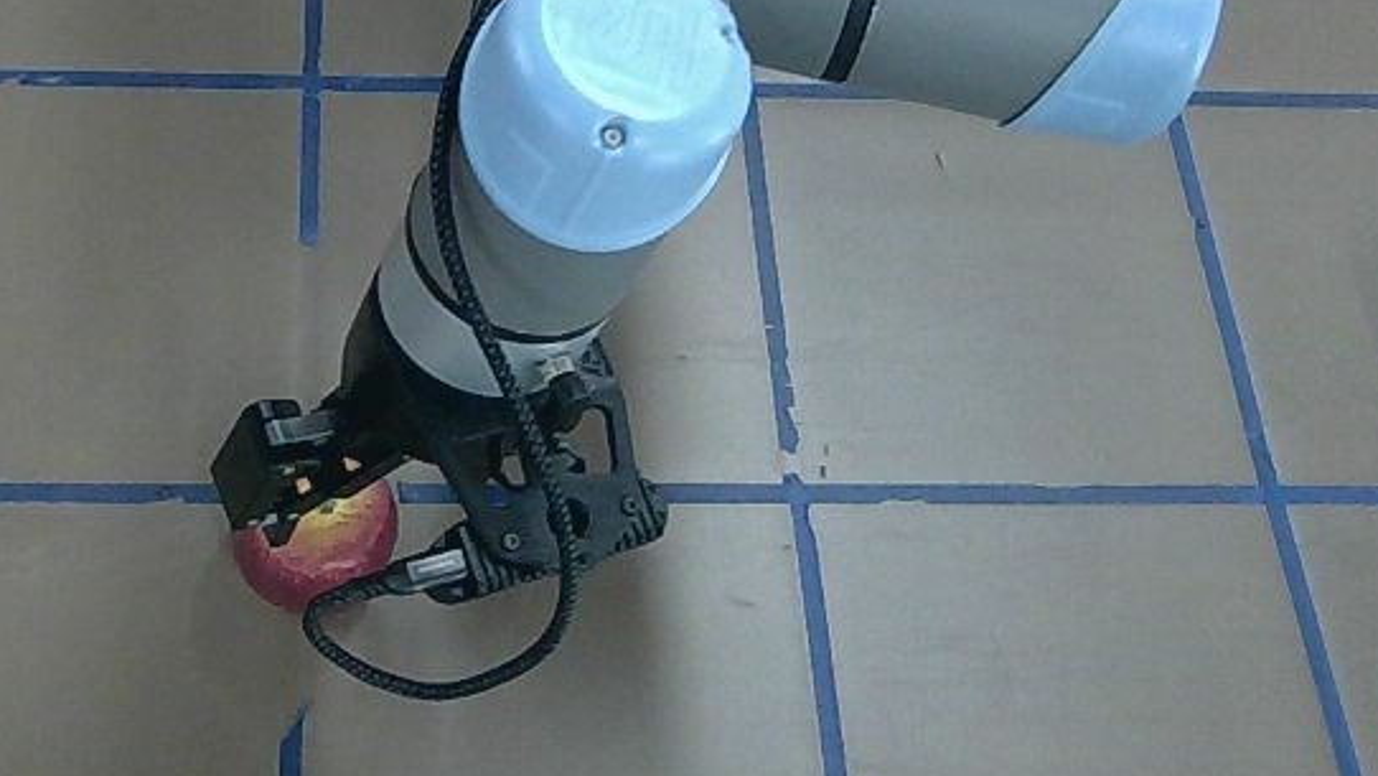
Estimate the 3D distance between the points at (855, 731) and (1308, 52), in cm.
49.7
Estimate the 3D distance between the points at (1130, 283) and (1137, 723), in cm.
23.7
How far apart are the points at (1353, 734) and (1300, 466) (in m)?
0.13
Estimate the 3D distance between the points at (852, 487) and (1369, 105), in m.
0.40
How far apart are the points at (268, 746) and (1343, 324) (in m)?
0.59
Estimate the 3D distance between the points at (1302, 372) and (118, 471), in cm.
60.2
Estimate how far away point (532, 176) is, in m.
0.48
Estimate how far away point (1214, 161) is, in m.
0.97
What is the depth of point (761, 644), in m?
0.83
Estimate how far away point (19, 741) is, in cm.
78.9
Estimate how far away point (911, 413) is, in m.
0.89
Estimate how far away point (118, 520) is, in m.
0.84
